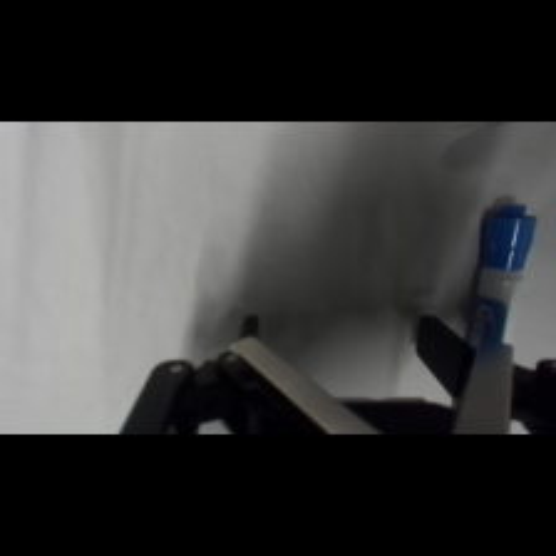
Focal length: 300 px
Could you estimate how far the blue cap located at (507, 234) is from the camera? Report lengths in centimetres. 13.9 cm
